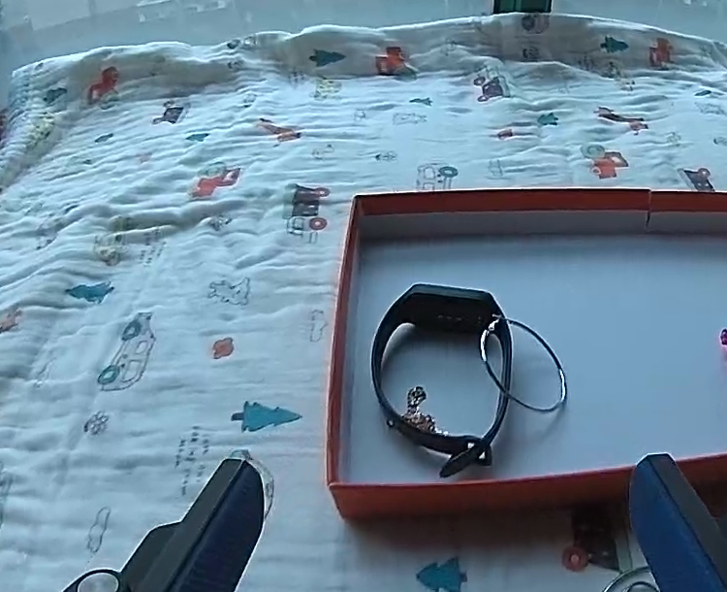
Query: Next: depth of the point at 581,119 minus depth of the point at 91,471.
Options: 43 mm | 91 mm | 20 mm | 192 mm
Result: 192 mm
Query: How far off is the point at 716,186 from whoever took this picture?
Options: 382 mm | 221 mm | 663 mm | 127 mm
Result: 382 mm
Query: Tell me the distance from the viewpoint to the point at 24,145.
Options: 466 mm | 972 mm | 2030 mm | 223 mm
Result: 466 mm
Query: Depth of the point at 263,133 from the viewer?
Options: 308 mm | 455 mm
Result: 455 mm
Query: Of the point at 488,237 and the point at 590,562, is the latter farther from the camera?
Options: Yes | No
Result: No
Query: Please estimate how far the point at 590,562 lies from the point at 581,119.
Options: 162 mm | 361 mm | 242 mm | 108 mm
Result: 361 mm
